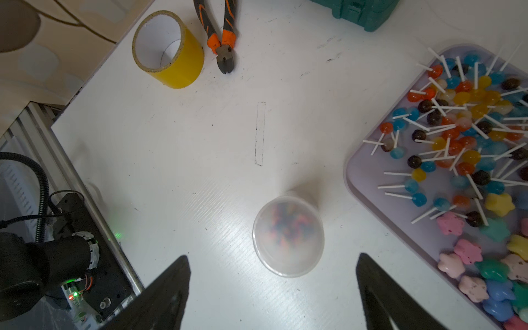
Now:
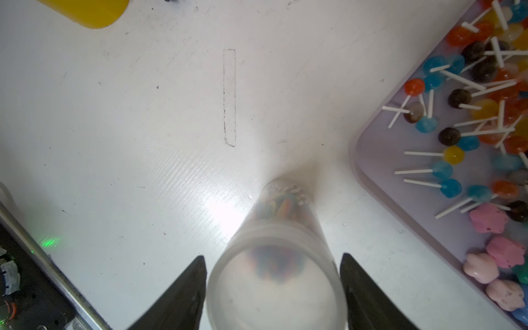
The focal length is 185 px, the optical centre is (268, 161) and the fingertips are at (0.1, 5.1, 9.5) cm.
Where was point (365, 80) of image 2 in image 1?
[353, 122]
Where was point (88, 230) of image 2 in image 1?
[151, 224]
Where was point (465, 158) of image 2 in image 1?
[427, 177]
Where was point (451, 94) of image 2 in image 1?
[413, 133]
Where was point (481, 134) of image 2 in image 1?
[435, 160]
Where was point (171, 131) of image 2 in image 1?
[218, 154]
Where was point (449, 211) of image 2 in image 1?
[420, 217]
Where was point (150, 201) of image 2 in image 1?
[199, 204]
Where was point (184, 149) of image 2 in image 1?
[226, 166]
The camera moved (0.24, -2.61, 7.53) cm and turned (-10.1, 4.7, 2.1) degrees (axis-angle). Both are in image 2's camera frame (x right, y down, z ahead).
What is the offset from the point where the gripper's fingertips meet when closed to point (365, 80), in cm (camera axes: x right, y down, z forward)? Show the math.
Same point in image 1: (353, 122)
Lens distortion: small
Corrected for the turn = (353, 122) rotated by (10.1, -4.7, -2.1) degrees = (337, 85)
Disparity in x = 337 − 365 = -28 px
Pixels from centre = 337 − 268 = 69 px
Depth = (focal length × move right − pixels from centre × move ahead) ÷ disparity = (185 × 0.24 − 69 × 7.53) ÷ (-28) = (44.4 − 519.57) ÷ (-28) = -475.17 ÷ (-28) = 17.0 cm
Right of the camera ≈ 8.9 cm
Down from the camera ≈ -6.9 cm
From the fingertips = (right, down, depth) − fingertips = (8.9, -6.9, 17.0) − (0.1, 5.1, 9.5) = (8.8, -12.0, 7.5) cm
Between the fingers? no
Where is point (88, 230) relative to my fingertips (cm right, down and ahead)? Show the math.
Same point in image 1: (151, 224)
Lens distortion: small
Corrected for the turn = (151, 224) rotated by (10.1, -4.7, -2.1) degrees = (137, 196)
Disparity in x = 137 − 88 = 49 px
Pixels from centre = 137 − 268 = -131 px
Depth = (focal length × move right − pixels from centre × move ahead) ÷ disparity = (185 × 0.24 − (-131) × 7.53) ÷ 49 = (44.4 − (-986.43)) ÷ 49 = 1030.83 ÷ 49 = 21.0 cm
Right of the camera ≈ -20.5 cm
Down from the camera ≈ 7.3 cm
From the fingertips = (right, down, depth) − fingertips = (-20.5, 7.3, 21.0) − (0.1, 5.1, 9.5) = (-20.6, 2.2, 11.5) cm
Between the fingers? no
